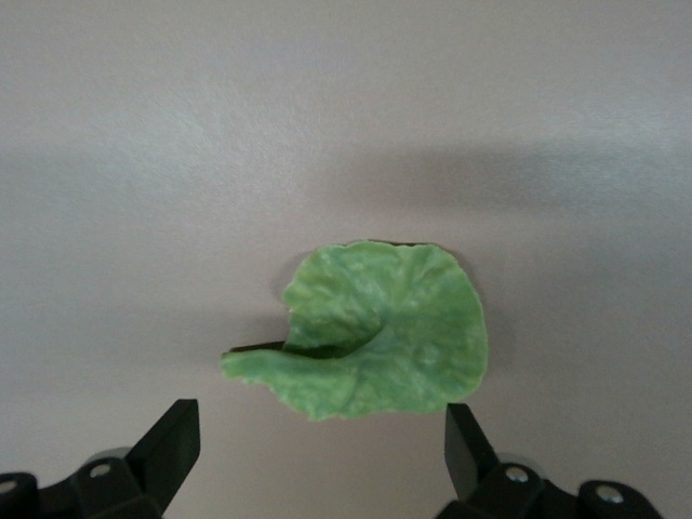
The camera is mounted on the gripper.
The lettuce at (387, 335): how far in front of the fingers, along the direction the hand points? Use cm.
7.0 centimeters in the pointing direction.
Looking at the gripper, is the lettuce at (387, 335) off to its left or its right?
From what I can see, right.
